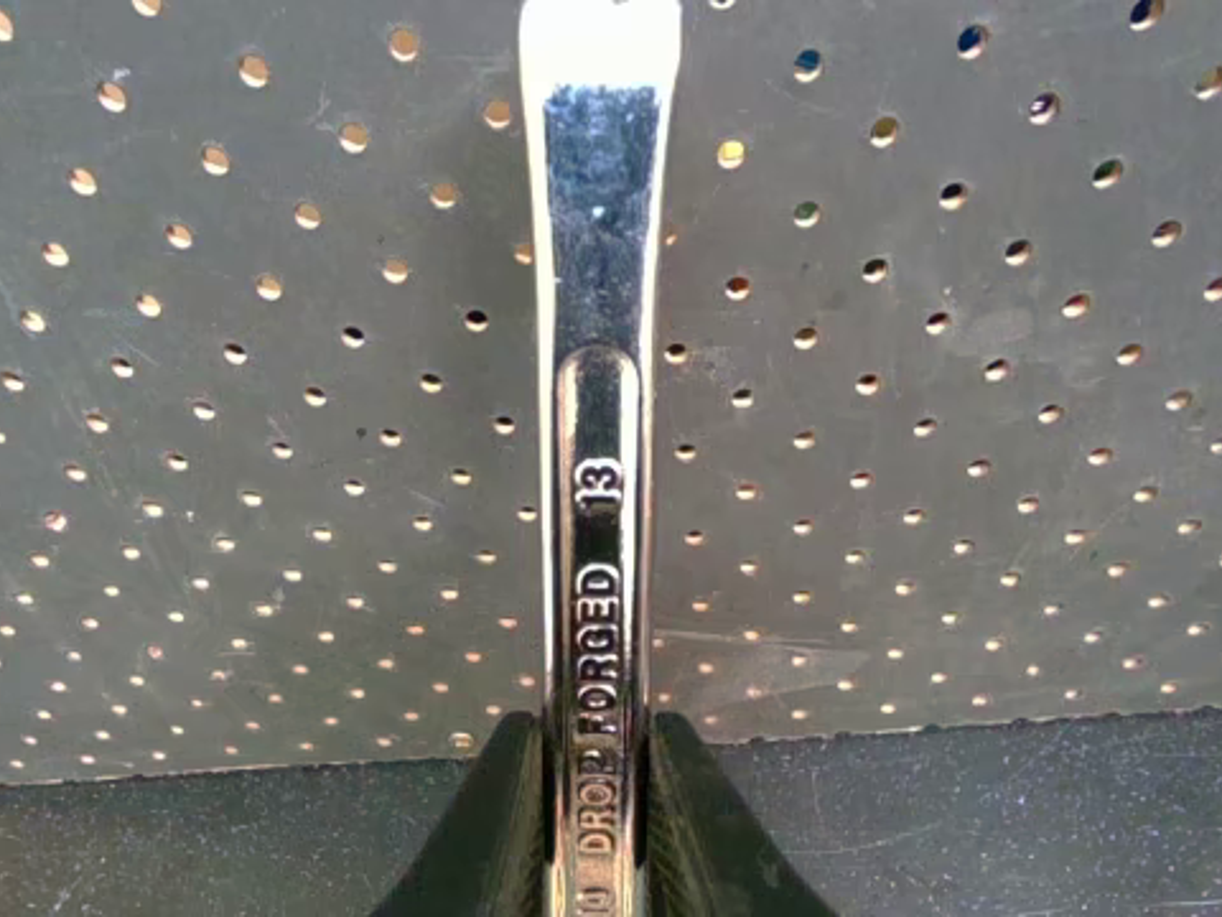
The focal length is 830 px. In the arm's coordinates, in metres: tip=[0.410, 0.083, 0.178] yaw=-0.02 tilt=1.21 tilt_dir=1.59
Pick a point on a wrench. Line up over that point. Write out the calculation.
Wrench: pixel (591, 383)
Going straight down, the gripper lands at: (576, 766)
Error right in the image ≈ 0.007 m
Error up in the image ≈ 0.019 m
Image right, in the arm's axes = (cos(yaw), sin(yaw)) = (cos(-0.02), sin(-0.02)) = (1.000, -0.020)
Image up, in the arm's axes = (-sin(yaw), cos(yaw)) = (0.020, 1.000)
Move = error right * image right + error up * image up = 0.007 * (1.000, -0.020) + 0.019 * (0.020, 1.000) = (0.007, 0.019) m
New position = tip + move = (0.410, 0.083) + (0.007, 0.019) = (0.417, 0.102) m
Distance to move = sqrt(0.007^2 + 0.019^2) = 0.02025 m
Already lined up (within 0.02 m)? 0.02025 >= 0.02, so no
